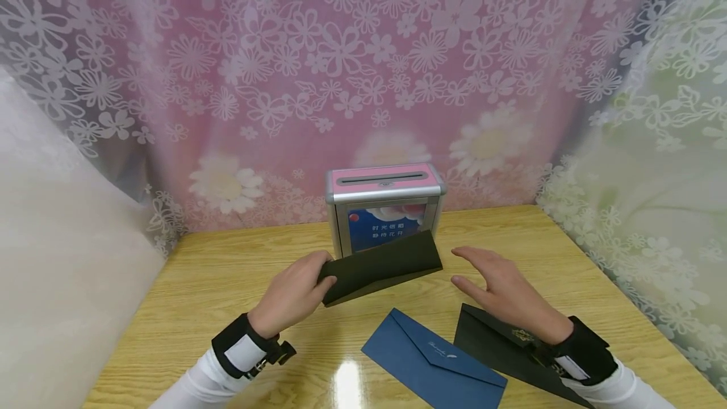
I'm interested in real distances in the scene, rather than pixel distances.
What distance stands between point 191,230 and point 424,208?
2.116 feet

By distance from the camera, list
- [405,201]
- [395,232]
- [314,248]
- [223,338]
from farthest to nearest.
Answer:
[314,248] > [395,232] > [405,201] > [223,338]

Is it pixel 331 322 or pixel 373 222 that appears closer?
pixel 373 222

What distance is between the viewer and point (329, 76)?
1.588 ft

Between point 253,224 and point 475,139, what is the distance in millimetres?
606

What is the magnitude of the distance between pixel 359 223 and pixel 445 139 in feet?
1.016

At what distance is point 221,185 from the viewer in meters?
0.649

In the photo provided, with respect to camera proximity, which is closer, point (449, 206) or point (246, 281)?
point (246, 281)

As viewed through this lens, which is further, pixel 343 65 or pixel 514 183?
pixel 514 183

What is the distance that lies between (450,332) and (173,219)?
27.36 inches

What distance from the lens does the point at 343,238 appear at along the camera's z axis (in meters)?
0.501

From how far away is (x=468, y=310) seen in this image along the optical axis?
546 mm

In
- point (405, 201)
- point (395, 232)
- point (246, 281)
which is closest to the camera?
point (405, 201)

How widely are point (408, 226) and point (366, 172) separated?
0.437 feet

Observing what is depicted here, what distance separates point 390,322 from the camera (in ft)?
1.738

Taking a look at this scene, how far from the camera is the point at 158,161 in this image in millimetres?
577

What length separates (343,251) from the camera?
1.731 feet

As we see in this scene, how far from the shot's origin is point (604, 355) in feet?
1.089

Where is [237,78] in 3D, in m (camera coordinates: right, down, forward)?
(-0.207, -0.240, 0.468)

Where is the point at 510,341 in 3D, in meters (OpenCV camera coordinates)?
(0.279, 0.278, 0.503)

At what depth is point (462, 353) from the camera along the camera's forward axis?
0.481 m

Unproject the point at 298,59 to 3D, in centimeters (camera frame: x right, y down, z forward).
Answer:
(-10.2, -27.1, 46.2)

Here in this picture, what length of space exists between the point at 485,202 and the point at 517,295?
0.434 metres
